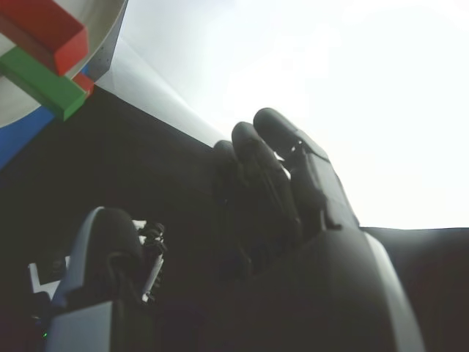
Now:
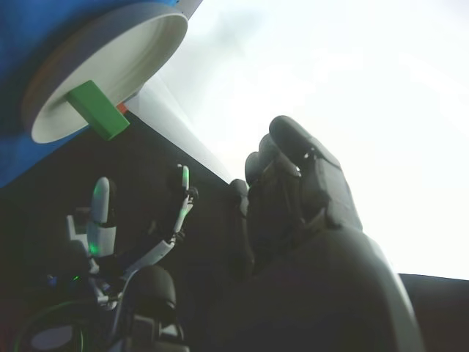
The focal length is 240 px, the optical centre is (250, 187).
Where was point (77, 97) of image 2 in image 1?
[8, 66]
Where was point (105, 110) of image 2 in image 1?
[50, 79]
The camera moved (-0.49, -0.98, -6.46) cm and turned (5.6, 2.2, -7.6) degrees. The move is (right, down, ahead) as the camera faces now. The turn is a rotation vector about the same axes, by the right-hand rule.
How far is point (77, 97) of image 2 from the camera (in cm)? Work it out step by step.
In image 1: (8, 66)
Lens distortion: too large to triangulate
Depth ≈ 26.5 cm
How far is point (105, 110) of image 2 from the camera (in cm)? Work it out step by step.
In image 1: (50, 79)
Lens distortion: small
Corrected for the turn = (50, 79) rotated by (-5.6, -2.2, 7.6) degrees = (58, 78)
Parallax in x = 58 - 105 = -47 px
Pixels from centre = 58 - 250 = -192 px
Depth = (focal length · move right - pixels from centre · move ahead) / parallax = (240 · (-0.49) - (-192) · (-6.46)) / (-47) = (-117.6 - 1240.32) / (-47) = -1357.92 / (-47) = 28.9 cm
